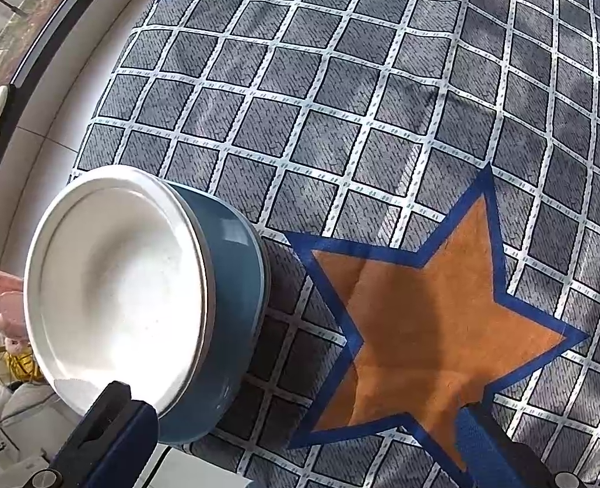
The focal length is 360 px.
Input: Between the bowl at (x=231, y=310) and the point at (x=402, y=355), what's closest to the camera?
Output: The bowl at (x=231, y=310) is closest.
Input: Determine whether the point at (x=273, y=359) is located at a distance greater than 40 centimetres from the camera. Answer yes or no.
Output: No.
